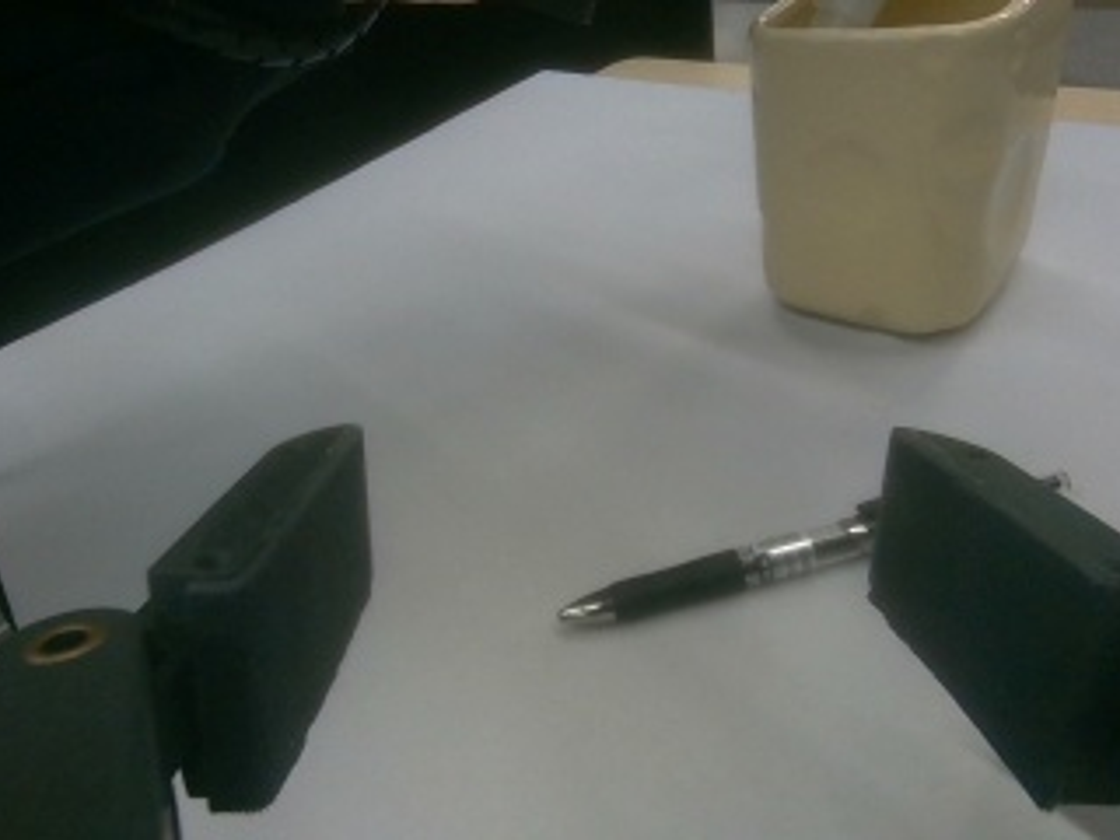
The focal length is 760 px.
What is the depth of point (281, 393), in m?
0.353
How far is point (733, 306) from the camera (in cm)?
32.6
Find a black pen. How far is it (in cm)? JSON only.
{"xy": [722, 572], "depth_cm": 21.5}
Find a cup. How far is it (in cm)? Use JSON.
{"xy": [904, 159], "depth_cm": 23.7}
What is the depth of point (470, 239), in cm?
42.9
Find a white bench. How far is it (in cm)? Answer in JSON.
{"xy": [512, 295], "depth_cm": 37.3}
